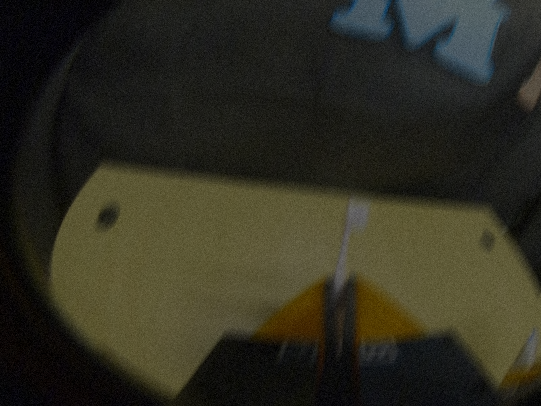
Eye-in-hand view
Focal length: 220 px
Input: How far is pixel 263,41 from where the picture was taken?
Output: That's 307 millimeters.
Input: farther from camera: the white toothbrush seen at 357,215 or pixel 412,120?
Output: The more distant is pixel 412,120.
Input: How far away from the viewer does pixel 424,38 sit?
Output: About 215 millimeters from the camera.
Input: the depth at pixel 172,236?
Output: Close to 364 millimeters.
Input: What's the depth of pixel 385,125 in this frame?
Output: About 380 millimeters from the camera.
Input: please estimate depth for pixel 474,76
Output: That's 222 millimeters.
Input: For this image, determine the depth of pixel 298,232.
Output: The depth is 388 millimeters.
